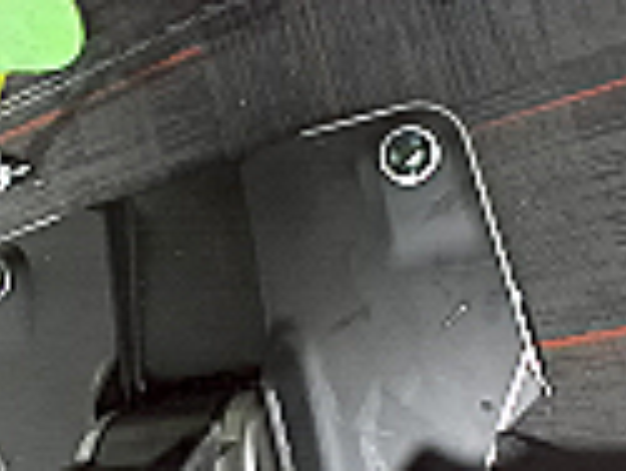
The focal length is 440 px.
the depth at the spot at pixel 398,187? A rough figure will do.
16 inches.
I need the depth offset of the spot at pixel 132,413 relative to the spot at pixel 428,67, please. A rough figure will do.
-10 inches.
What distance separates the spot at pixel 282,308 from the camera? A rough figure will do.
17 inches.
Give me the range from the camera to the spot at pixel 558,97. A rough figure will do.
25 inches.
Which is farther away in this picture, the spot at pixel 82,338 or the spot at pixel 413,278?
The spot at pixel 82,338.
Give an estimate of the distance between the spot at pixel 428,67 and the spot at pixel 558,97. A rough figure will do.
7 inches.
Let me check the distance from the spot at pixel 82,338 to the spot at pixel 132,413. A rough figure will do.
6 inches.
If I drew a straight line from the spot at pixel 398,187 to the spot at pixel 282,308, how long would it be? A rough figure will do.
6 inches.
